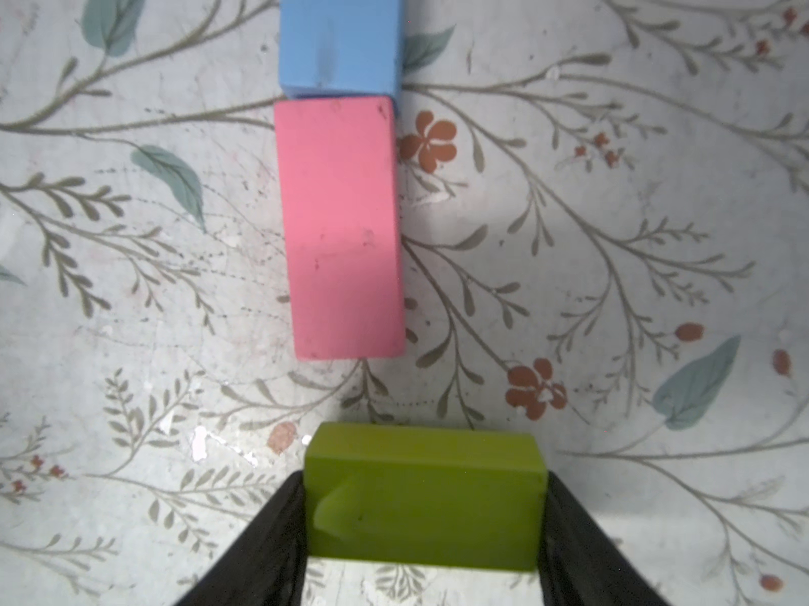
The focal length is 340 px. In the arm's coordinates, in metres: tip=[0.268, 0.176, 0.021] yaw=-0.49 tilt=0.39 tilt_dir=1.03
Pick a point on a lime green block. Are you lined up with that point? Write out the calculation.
Lime green block: at (422, 497)
Going straight down, the gripper lands at: (428, 490)
Gap right in the picture ≈ -0.001 m
Gap up in the picture ≈ 0.005 m (as if seen from straight overhead; perspective puts the point's pixel below the landing spot)
Picture right, in the arm's axes = (cos(yaw), sin(yaw)) = (cos(-0.49), sin(-0.49)) = (0.882, -0.471)
Picture up, in the arm's axes = (-sin(yaw), cos(yaw)) = (0.471, 0.882)
Move = gap right × picture right + gap up × picture up = -0.001 × (0.882, -0.471) + 0.005 × (0.471, 0.882) = (0.001, 0.005) m
Goal = tip + move = (0.268, 0.176) + (0.001, 0.005) = (0.269, 0.181) m
Length of the move = √(0.001² + 0.005²) = 0.005 m
Lined up (within 0.02 m)? 0.005 < 0.02, so yes
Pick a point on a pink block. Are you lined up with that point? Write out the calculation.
Pink block: at (342, 224)
Going straight down, the gripper lands at: (428, 490)
Gap right in the picture ≈ -0.022 m
Gap up in the picture ≈ 0.067 m
Picture right, in the arm's axes = (cos(yaw), sin(yaw)) = (cos(-0.49), sin(-0.49)) = (0.882, -0.471)
Picture up, in the arm's axes = (-sin(yaw), cos(yaw)) = (0.471, 0.882)
Move = gap right × picture right + gap up × picture up = -0.022 × (0.882, -0.471) + 0.067 × (0.471, 0.882) = (0.012, 0.069) m
Goal = tip + move = (0.268, 0.176) + (0.012, 0.069) = (0.280, 0.245) m
Length of the move = √(0.012² + 0.069²) = 0.070 m
Lined up (within 0.02 m)? 0.070 ≥ 0.02, so no
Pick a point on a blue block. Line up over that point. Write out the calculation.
Blue block: at (338, 47)
Going straight down, the gripper lands at: (428, 490)
Gap right in the picture ≈ -0.022 m
Gap up in the picture ≈ 0.106 m
Picture right, in the arm's axes = (cos(yaw), sin(yaw)) = (cos(-0.49), sin(-0.49)) = (0.882, -0.471)
Picture up, in the arm's axes = (-sin(yaw), cos(yaw)) = (0.471, 0.882)
Move = gap right × picture right + gap up × picture up = -0.022 × (0.882, -0.471) + 0.106 × (0.471, 0.882) = (0.031, 0.104) m
Goal = tip + move = (0.268, 0.176) + (0.031, 0.104) = (0.299, 0.280) m
Length of the move = √(0.031² + 0.104²) = 0.109 m
Lined up already (within 0.02 m)? 0.109 ≥ 0.02, so no
